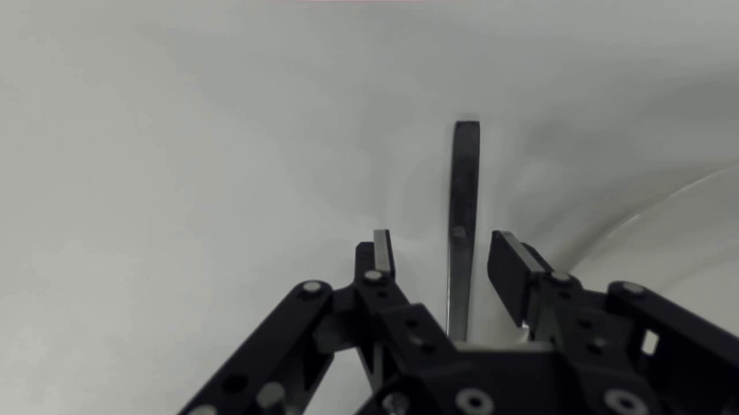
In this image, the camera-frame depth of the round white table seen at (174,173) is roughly 18.2 centimetres.
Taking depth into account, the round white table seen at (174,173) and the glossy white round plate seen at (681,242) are 22.3 centimetres apart.
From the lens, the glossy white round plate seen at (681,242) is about 16.6 centimetres away.
